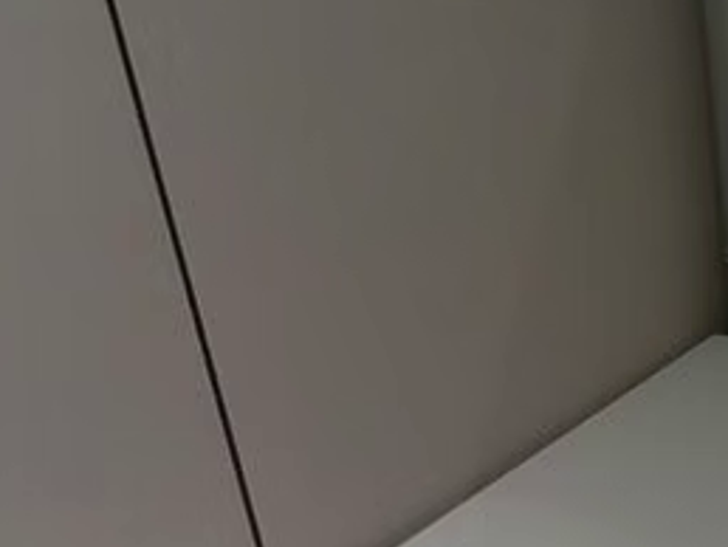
Prompt: Figure out whether the point at (88, 283) or the point at (362, 367) is nearer the camera.
Response: the point at (88, 283)

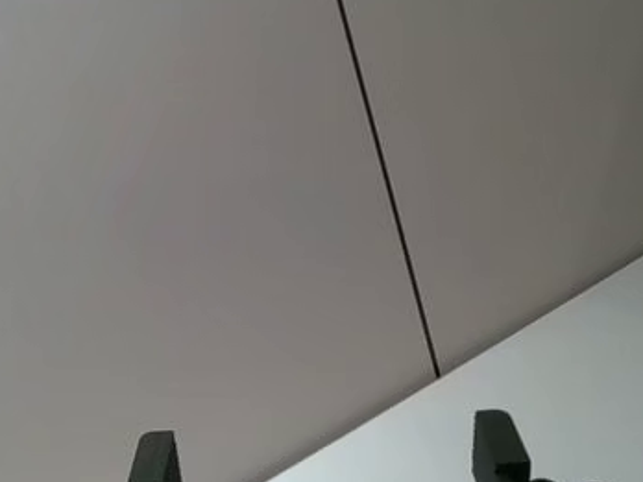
Prompt: Figure out whether the point at (553, 47) or the point at (618, 473) is nearer the camera.
Response: the point at (618, 473)

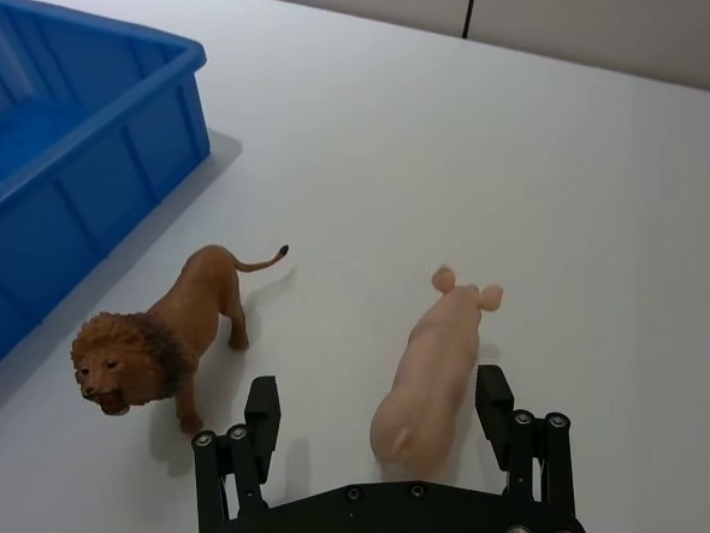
Prompt: Figure out whether the point at (94, 88) or the point at (34, 166) is nearer the camera.
Response: the point at (34, 166)

